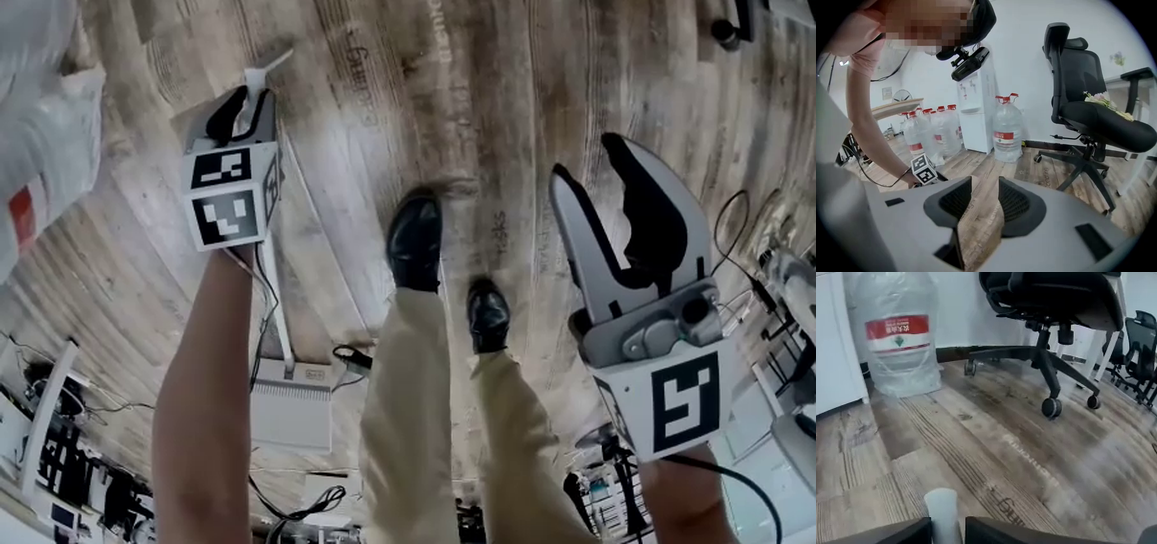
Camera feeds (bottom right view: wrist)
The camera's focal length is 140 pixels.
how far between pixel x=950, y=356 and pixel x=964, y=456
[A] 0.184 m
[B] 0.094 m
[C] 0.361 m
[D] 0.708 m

[D] 0.708 m

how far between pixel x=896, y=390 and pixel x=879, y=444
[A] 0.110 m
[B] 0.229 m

[B] 0.229 m

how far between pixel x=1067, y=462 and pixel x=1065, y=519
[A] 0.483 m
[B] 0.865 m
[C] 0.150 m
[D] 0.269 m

[C] 0.150 m

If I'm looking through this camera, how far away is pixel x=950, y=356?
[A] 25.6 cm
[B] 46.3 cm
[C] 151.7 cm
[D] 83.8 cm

[D] 83.8 cm

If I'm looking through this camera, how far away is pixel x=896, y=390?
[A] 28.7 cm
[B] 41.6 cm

[B] 41.6 cm

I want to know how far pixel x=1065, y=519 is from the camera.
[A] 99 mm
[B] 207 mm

[B] 207 mm

